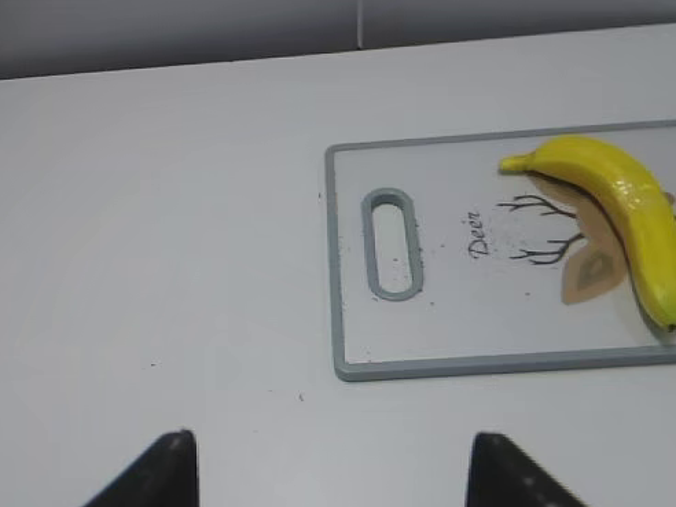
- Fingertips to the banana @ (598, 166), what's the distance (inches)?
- 17.5 in
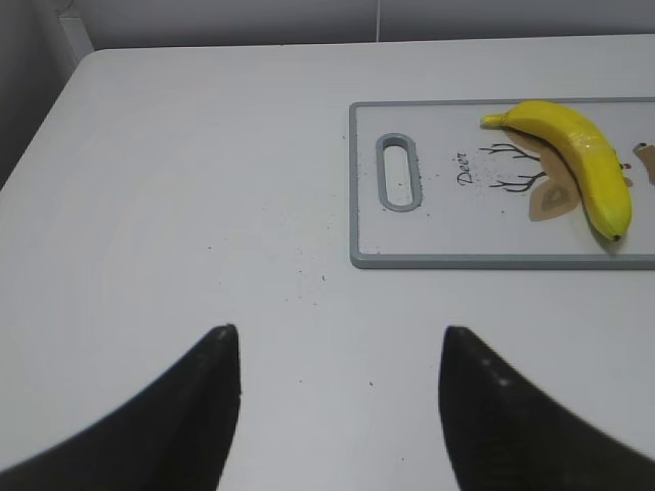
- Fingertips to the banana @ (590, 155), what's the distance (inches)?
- 16.4 in
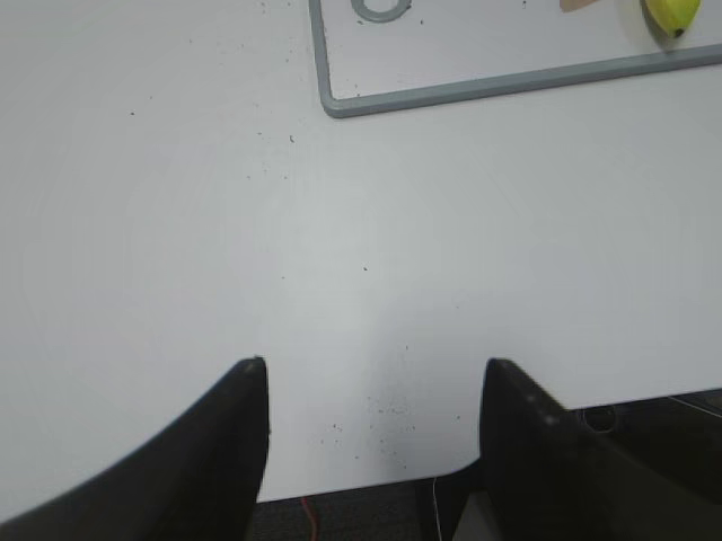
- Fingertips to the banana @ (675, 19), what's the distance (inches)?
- 12.3 in
